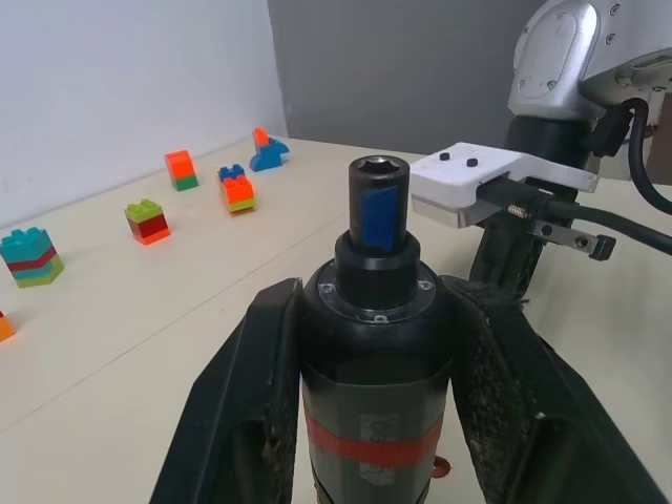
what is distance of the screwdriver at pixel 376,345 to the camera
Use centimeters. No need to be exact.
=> approximately 8 centimetres
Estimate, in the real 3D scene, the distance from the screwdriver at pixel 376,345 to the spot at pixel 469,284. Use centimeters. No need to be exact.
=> approximately 3 centimetres
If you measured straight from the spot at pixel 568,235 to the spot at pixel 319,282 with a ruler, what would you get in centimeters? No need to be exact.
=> approximately 16 centimetres
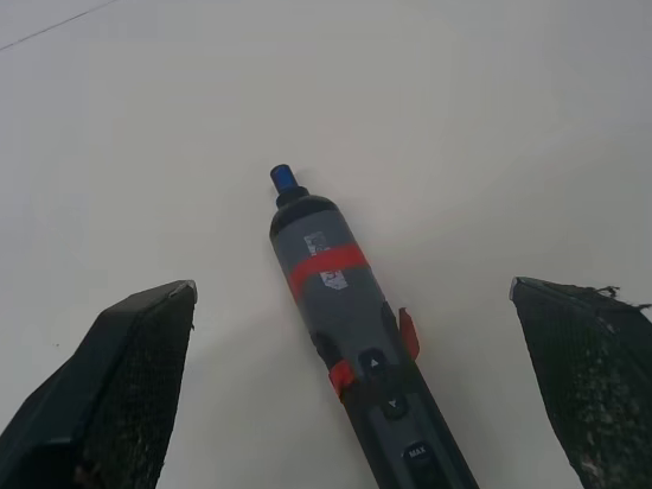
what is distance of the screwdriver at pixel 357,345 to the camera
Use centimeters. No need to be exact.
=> approximately 16 centimetres
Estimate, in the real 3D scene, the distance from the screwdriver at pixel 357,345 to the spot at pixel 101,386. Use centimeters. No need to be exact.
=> approximately 11 centimetres
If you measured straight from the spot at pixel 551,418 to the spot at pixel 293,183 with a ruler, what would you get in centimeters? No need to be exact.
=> approximately 15 centimetres
